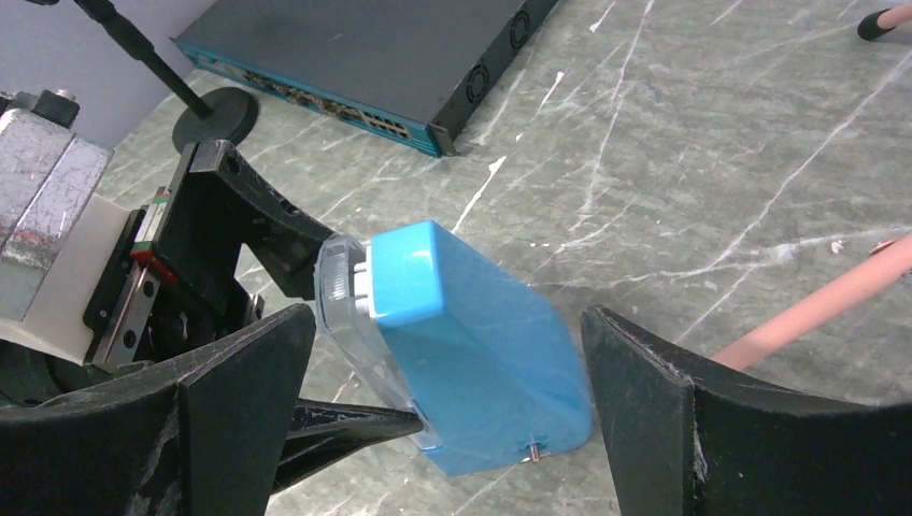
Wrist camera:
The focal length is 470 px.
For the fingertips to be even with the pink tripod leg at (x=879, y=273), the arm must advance 3.6 centimetres.
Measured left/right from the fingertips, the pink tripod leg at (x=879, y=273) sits 17.7 centimetres right.
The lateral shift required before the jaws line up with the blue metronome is 0.2 centimetres right.
